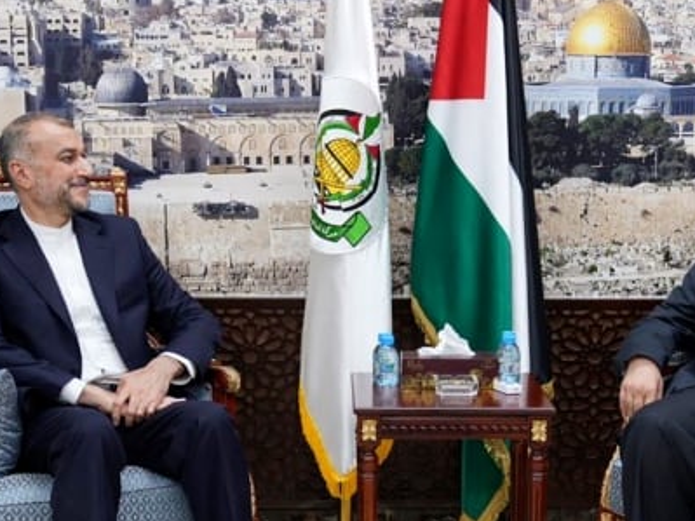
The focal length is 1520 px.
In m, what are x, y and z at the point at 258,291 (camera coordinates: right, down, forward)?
(-0.26, 0.09, 4.43)

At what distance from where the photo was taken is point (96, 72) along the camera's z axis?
438 centimetres

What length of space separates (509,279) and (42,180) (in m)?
1.24

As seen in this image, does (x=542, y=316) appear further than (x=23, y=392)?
Yes

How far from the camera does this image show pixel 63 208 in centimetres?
375

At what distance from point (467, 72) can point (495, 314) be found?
65 centimetres

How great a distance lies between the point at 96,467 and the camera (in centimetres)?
329

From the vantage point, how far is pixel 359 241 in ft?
13.3

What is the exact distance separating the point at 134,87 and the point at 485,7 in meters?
1.04

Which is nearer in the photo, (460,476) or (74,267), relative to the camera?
(74,267)

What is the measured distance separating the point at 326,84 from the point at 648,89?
3.24ft

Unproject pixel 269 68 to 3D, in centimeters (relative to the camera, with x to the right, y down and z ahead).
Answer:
(-22, -55, 437)

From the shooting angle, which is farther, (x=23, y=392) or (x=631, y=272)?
(x=631, y=272)

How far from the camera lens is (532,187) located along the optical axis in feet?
13.7

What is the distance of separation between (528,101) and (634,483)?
135 cm

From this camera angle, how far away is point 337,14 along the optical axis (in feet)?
13.3

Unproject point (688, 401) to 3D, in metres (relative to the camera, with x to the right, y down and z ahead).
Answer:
(0.80, 0.33, 3.52)

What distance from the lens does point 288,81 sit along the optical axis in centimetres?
438

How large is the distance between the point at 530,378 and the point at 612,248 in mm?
768

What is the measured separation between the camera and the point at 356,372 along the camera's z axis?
4.00 m

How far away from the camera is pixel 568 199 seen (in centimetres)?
440
